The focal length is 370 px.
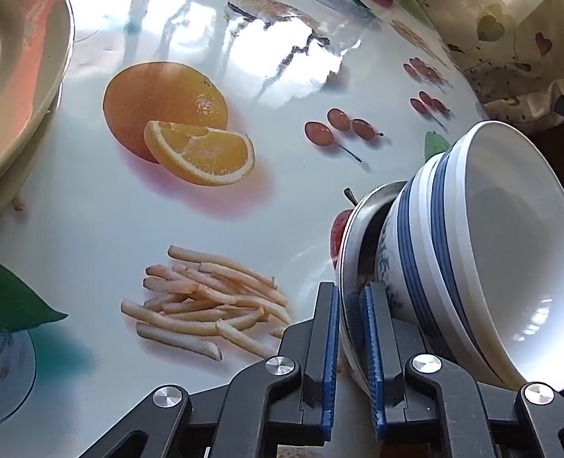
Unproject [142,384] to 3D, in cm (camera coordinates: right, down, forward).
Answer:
(-5.0, 5.4, 11.3)

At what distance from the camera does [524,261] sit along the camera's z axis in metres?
0.147

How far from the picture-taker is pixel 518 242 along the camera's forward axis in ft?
0.481

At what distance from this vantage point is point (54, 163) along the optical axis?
125mm

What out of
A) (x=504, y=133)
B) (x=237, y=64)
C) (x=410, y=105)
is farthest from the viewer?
(x=410, y=105)

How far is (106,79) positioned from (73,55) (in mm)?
25

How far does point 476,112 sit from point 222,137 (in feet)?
1.112

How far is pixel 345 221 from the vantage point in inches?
7.56

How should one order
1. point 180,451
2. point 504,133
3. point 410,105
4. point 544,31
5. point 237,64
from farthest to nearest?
1. point 544,31
2. point 410,105
3. point 237,64
4. point 504,133
5. point 180,451

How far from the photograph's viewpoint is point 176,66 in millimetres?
176

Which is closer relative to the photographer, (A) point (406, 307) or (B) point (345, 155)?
(A) point (406, 307)

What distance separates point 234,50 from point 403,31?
0.890 ft

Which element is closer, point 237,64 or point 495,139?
point 495,139

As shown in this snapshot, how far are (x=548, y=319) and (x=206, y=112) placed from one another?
0.196 metres

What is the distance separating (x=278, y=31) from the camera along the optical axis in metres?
0.235

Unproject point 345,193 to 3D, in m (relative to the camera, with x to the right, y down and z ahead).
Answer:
(0.035, -0.020, 0.201)

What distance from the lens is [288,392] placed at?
79 mm

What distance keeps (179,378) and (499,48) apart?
680 millimetres

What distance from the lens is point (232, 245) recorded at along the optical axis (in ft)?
0.506

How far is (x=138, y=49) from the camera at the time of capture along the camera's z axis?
167mm

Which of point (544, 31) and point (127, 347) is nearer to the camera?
point (127, 347)

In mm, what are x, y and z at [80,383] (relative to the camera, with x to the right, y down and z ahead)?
(-70, 52, 102)

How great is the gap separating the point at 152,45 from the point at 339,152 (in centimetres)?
12.7
